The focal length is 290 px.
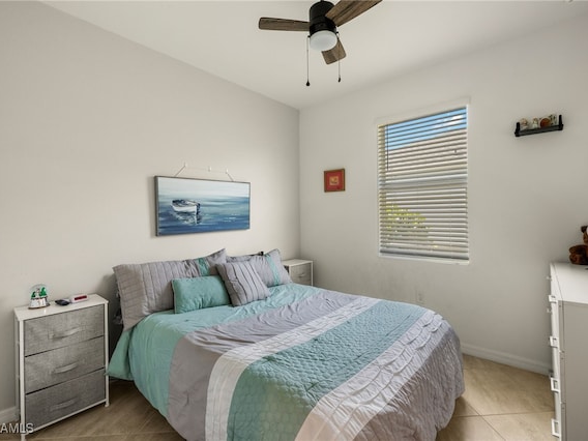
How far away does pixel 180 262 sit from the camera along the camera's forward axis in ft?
8.33

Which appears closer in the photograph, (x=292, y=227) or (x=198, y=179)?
(x=198, y=179)

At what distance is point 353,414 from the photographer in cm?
113

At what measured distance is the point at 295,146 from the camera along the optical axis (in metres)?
4.05

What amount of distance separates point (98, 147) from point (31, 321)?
1.31 m

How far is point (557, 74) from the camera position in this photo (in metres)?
2.31

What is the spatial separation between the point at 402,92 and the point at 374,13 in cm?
113

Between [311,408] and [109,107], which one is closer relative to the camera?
[311,408]

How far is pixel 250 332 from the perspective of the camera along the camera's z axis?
184cm

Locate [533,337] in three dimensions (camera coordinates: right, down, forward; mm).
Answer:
(2000, 980, 2448)

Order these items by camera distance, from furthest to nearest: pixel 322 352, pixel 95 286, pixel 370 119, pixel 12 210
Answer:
pixel 370 119 > pixel 95 286 > pixel 12 210 > pixel 322 352

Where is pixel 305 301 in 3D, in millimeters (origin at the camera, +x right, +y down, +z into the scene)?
(99, 677, 2445)

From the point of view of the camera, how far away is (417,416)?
1.31 m

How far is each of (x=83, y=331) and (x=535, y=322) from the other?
3461 mm

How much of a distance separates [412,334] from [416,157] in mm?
1954

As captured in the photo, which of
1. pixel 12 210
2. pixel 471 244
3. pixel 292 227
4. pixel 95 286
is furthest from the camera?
pixel 292 227

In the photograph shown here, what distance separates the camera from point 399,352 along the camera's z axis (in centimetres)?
157

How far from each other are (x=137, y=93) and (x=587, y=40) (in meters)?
3.58

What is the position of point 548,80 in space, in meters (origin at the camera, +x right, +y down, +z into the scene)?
(2.03, -1.12, 2.34)

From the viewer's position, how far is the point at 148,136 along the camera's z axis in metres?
2.60

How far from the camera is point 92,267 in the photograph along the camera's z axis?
2279mm

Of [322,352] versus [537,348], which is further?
[537,348]

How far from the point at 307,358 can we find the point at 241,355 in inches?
13.6
